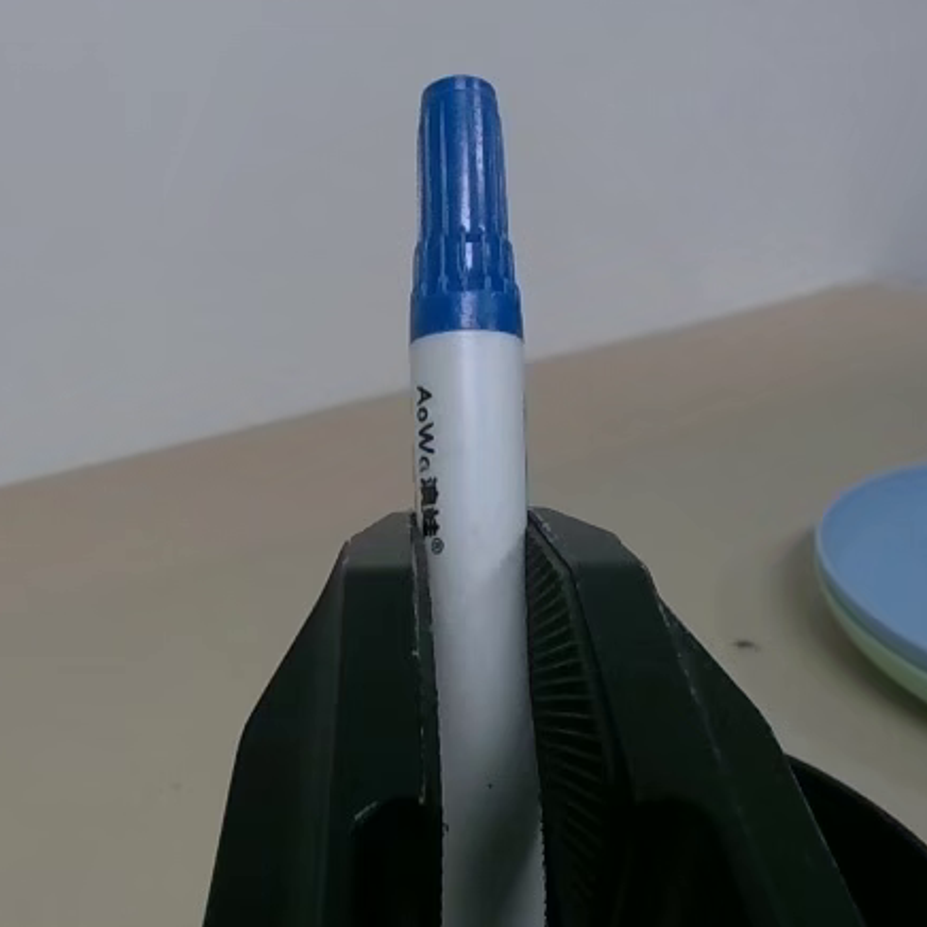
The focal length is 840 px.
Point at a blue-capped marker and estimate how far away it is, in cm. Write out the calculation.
Location: (466, 296)
Edge pixels: (419, 529), (523, 525)
Apparent span = √((523 − 419)² + (529 − 525)²) = 104 px
Real span ≈ 1.2 cm
Depth = focal length × real span ÷ apparent span = 840 × 1.2 ÷ 104 = 9.7 cm
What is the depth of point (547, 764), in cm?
7.3
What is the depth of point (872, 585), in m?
0.341
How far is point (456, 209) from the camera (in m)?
0.102
